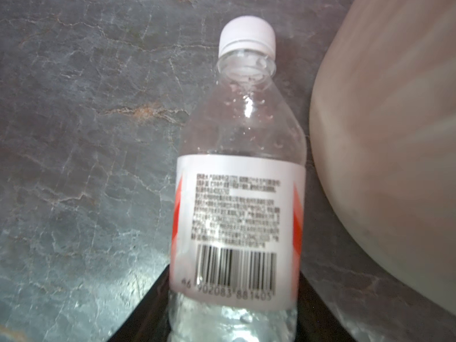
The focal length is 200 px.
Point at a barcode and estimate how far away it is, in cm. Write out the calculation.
Position in the image: (237, 269)
Edges: (195, 265), (275, 274)
Apparent size = √((275 − 195)² + (274 − 265)²) = 81 px
Real size ≈ 2.8 cm
Depth = focal length × real size / apparent size = 200 × 2.8 / 81 = 6.9 cm
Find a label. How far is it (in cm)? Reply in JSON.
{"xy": [239, 196], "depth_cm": 7.0}
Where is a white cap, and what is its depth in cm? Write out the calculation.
Position in the image: (247, 33)
Edges: (220, 35), (275, 38)
Apparent size = √((275 − 220)² + (38 − 35)²) = 55 px
Real size ≈ 2.9 cm
Depth = focal length × real size / apparent size = 200 × 2.9 / 55 = 10.5 cm
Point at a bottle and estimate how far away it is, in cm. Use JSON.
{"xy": [241, 171], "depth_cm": 7.2}
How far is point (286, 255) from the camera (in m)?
0.069
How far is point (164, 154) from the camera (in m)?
0.146
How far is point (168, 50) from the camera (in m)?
0.158
